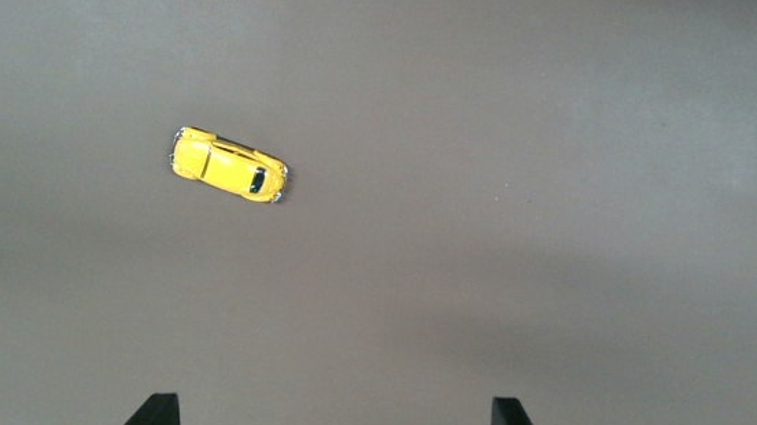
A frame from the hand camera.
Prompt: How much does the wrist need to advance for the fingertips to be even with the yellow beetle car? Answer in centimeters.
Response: 33.8 cm

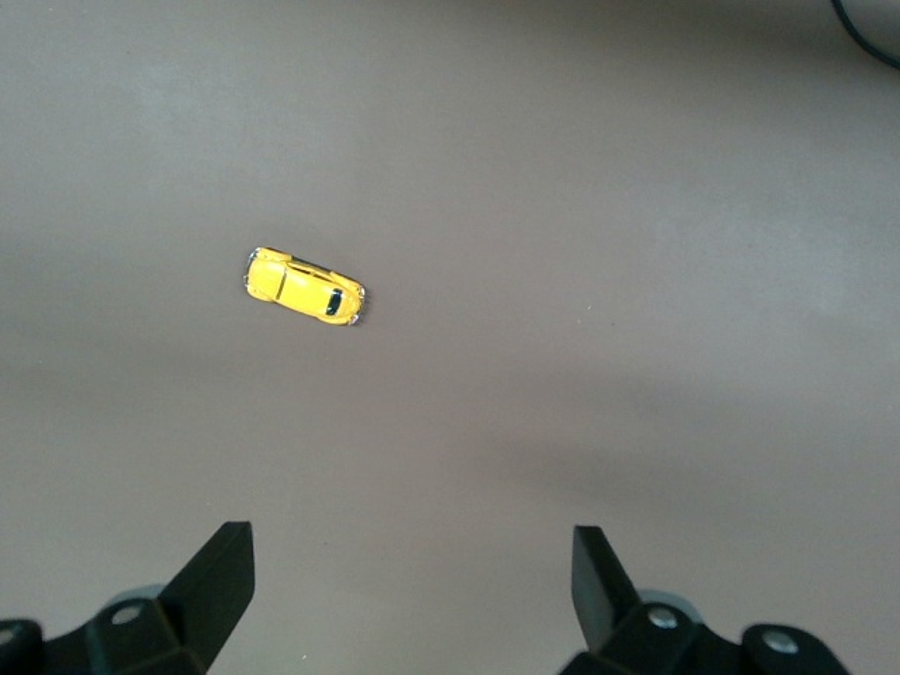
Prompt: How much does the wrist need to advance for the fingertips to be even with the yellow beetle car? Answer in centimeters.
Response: 34.0 cm

